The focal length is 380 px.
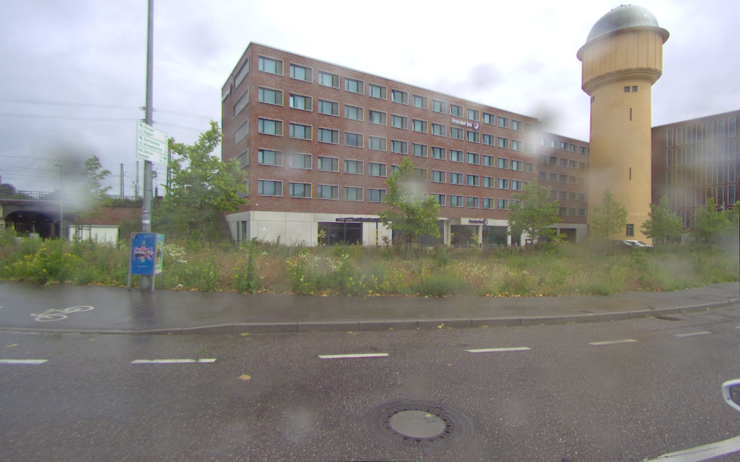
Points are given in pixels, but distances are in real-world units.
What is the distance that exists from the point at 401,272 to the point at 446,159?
4462 cm

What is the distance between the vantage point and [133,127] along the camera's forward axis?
7959mm

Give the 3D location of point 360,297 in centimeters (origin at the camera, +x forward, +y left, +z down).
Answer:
(874, 28, 140)

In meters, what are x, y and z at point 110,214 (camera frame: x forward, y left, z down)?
(44.59, 30.84, -2.17)

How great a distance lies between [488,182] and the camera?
5656cm

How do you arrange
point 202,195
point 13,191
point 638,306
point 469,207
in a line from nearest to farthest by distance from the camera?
point 638,306 → point 202,195 → point 13,191 → point 469,207

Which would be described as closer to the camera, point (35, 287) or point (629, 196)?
point (35, 287)

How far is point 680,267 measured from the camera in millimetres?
15977

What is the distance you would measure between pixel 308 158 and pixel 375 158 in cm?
859

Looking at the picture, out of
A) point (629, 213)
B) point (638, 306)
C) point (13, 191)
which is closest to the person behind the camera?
point (638, 306)

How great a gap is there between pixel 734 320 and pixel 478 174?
4959 cm

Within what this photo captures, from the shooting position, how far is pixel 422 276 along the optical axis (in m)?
9.10

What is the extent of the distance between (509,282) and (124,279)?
954cm

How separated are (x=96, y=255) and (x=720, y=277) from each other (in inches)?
921

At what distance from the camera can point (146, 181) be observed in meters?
8.43

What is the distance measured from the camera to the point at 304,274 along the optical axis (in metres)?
8.65

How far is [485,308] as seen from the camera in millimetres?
9645

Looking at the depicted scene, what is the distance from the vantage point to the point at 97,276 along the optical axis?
9131 mm

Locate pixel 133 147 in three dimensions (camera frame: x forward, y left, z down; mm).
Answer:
(7963, 5016, -1738)

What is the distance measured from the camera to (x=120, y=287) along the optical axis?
8577 mm

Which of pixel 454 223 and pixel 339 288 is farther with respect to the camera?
pixel 454 223

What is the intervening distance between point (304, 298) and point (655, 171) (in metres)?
79.7

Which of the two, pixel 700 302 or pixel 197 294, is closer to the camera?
pixel 197 294
